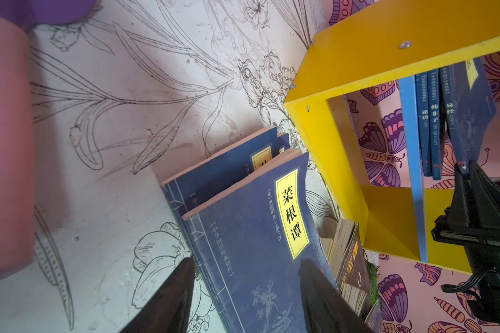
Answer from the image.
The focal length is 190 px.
In the wrist cam view, is the navy book seen at <467, 94> up or down from where the gripper points, and by how much? Report lengths in cm.
Answer: 5.8cm up
Need the left-right offset of the navy book seen at <467, 94> wrt the fingertips. Report lengths in cm.
Answer: 24.8cm right
Is the gap between the fingertips and the yellow label seen at <287, 183> smaller than 5cm?
Answer: no
